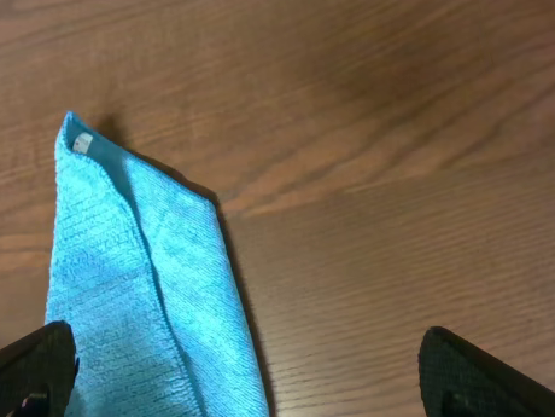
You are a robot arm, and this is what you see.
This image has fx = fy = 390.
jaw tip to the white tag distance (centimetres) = 26
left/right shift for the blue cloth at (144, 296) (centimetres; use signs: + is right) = -8
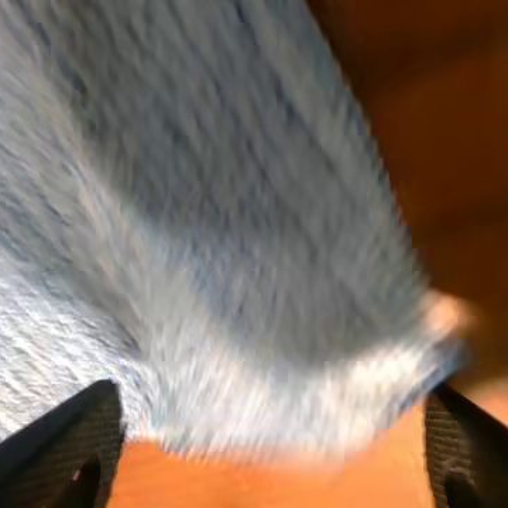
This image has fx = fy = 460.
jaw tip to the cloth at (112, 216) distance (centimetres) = 5
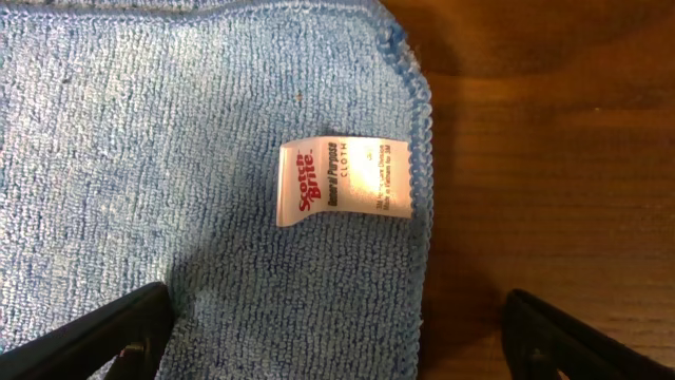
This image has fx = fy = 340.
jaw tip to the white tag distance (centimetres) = 4
